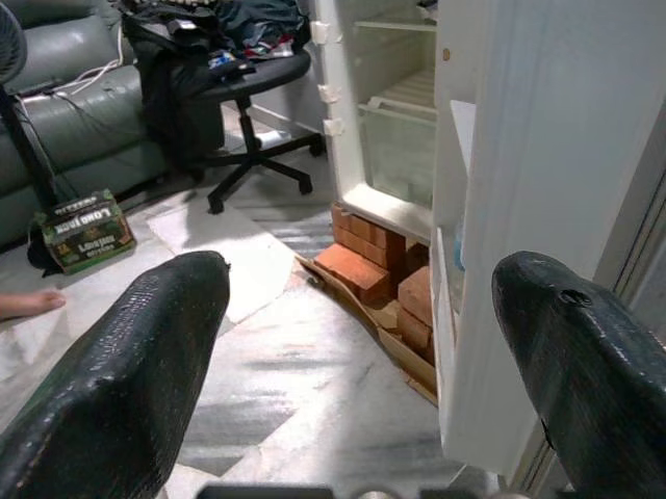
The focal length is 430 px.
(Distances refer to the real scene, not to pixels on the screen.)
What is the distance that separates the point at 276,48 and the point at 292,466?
1.152 metres

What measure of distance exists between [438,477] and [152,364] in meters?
0.838

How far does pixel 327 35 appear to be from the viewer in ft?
2.779

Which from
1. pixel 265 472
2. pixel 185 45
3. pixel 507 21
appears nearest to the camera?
pixel 507 21

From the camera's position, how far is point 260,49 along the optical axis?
1292 millimetres

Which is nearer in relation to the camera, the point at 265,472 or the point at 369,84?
the point at 265,472

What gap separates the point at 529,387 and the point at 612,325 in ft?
0.090

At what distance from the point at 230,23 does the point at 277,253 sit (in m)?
0.708

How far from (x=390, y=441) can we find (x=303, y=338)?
0.321m

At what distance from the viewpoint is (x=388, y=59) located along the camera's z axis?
3.187ft

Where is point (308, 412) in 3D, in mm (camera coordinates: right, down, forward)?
(-57, 342, 892)

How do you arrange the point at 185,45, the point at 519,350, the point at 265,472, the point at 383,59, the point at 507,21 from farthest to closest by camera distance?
the point at 185,45, the point at 383,59, the point at 265,472, the point at 507,21, the point at 519,350

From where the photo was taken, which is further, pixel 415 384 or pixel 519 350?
pixel 415 384

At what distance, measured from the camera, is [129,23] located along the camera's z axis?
1.188m

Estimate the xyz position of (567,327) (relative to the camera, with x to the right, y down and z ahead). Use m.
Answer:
(0.039, 0.013, 0.071)

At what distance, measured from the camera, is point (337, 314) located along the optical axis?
1.079 meters

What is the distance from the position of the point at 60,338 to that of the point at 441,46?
117.8 cm

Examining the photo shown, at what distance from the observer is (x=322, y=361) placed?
3.212 feet

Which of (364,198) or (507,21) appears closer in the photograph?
(507,21)

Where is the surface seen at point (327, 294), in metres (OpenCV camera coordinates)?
(-0.022, 0.120, 1.135)

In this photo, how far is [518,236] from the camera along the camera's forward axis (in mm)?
348

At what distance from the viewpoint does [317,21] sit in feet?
2.725

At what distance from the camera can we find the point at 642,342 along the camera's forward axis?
0.209 ft
